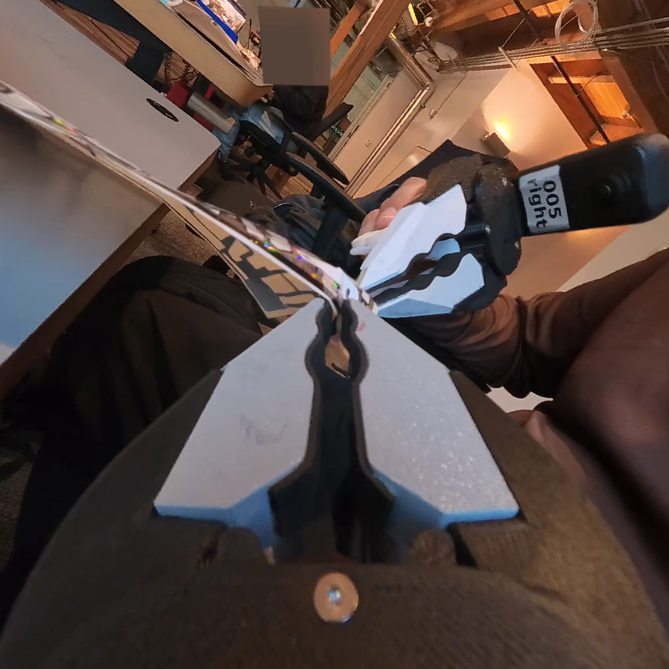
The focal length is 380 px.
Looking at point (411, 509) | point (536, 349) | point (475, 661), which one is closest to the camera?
point (475, 661)

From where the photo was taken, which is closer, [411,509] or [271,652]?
[271,652]

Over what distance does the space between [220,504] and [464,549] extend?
4.1cm

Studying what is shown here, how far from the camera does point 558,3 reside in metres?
3.895

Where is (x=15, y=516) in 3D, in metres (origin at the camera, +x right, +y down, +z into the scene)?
(-0.536, 0.306, 0.639)

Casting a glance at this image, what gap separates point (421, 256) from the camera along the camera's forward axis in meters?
0.195

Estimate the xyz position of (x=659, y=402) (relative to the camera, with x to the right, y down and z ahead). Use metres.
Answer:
(0.206, 0.043, 0.234)

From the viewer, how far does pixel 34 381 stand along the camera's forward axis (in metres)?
0.734

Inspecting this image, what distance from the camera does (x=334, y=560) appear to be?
0.243 m

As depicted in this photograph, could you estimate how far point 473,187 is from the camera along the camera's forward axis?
22.9 cm

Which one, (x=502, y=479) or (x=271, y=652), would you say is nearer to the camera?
(x=271, y=652)

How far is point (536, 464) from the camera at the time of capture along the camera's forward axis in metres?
0.071

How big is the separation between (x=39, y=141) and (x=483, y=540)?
0.259 m

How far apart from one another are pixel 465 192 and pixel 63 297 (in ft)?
0.685

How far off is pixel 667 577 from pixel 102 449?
37.4 centimetres

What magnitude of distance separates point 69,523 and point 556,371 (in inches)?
18.00

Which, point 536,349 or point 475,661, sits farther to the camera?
point 536,349

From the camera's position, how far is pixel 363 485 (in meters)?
0.073

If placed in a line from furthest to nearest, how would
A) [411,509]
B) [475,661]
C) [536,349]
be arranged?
[536,349]
[411,509]
[475,661]

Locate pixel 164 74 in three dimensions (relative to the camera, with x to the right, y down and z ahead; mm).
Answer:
(-358, -554, 803)

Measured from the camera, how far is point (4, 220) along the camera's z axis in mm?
138

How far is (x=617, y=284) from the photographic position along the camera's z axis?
0.355m

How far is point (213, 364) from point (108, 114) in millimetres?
211
